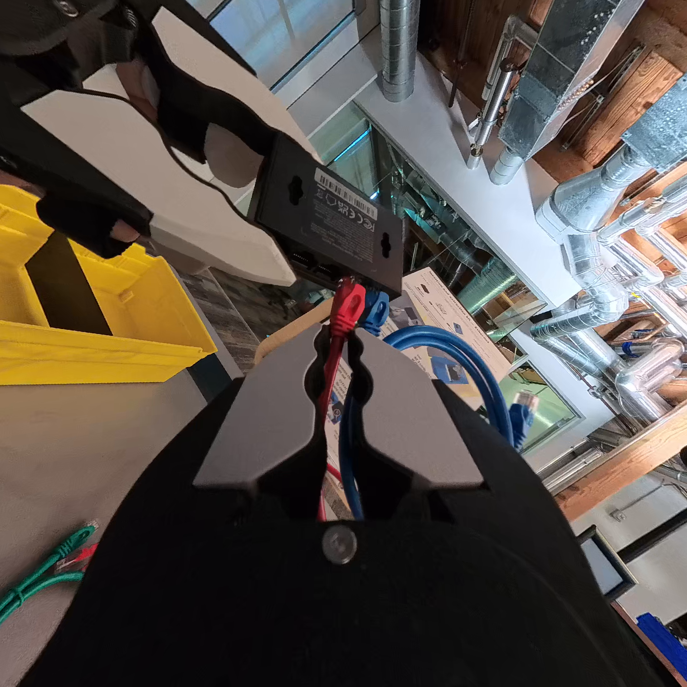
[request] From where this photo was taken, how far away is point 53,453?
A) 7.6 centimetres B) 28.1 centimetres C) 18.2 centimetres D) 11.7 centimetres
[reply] B)
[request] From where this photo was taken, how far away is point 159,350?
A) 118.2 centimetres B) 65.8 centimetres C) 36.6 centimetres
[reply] C)
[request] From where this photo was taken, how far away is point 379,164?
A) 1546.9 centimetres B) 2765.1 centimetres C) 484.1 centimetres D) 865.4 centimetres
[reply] C)
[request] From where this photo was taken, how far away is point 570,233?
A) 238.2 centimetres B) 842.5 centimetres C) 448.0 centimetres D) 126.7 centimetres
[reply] A)
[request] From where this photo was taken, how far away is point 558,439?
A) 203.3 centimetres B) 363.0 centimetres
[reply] B)
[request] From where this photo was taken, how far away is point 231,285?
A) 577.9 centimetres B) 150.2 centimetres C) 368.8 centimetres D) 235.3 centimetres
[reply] C)
